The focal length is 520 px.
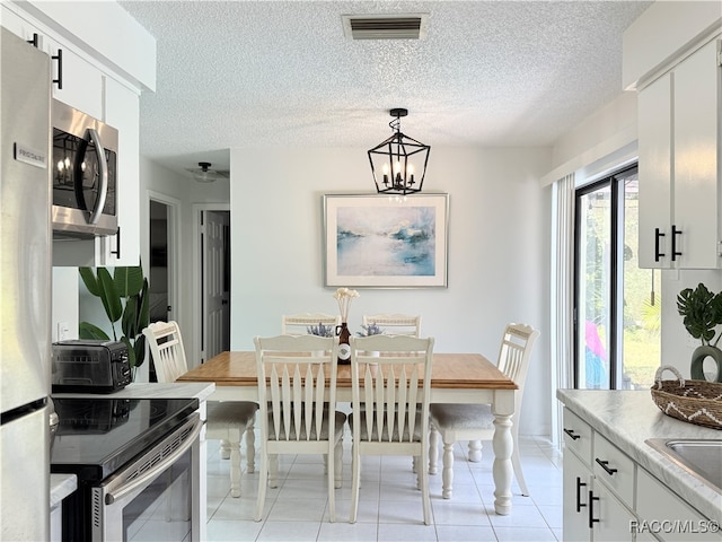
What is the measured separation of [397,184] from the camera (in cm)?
325

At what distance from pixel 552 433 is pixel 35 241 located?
419 cm

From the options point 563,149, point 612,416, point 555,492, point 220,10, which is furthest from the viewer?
point 563,149

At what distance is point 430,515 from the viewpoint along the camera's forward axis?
2938 mm

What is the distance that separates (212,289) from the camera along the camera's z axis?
20.6 ft

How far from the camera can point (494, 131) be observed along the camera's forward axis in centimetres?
404

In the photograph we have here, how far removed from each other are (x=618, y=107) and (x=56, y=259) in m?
3.20

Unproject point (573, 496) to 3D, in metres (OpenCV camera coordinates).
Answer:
(0.82, 0.87, 2.00)

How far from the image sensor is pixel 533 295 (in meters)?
4.58

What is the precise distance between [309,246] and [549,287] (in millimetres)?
2155

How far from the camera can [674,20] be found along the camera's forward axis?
1889mm

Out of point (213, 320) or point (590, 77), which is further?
point (213, 320)

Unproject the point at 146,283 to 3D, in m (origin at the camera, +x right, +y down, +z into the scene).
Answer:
(-1.95, 0.12, 4.71)

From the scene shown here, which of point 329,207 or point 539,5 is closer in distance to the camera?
point 539,5

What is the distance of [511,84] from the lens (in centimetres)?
296

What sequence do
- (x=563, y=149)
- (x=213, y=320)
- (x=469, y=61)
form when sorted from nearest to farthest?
(x=469, y=61), (x=563, y=149), (x=213, y=320)

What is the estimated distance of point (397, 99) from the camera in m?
3.22

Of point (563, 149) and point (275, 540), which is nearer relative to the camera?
point (275, 540)

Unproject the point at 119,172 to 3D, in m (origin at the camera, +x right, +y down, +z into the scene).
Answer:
(-1.04, -0.42, 2.22)

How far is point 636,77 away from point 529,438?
3.21 meters

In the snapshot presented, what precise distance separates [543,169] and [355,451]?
3043 millimetres

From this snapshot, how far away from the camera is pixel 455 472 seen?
142 inches

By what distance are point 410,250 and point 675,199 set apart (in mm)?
2728
